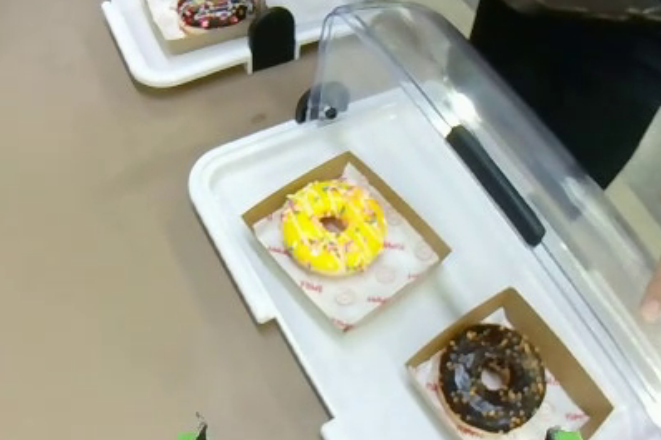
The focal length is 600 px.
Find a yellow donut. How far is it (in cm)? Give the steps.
Location: (332, 220)
Edge pixels: (283, 227), (384, 227)
Size in pixels = 384 - 283 = 101 px
Actual size: about 9.0 cm
Distance = focal length * actual size / size in pixels = 600 * 9.0 / 101 = 53.5 cm
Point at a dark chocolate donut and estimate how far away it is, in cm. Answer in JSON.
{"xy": [487, 347], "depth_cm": 48.4}
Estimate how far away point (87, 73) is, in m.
0.611
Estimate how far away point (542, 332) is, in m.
0.511
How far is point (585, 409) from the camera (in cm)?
50.1
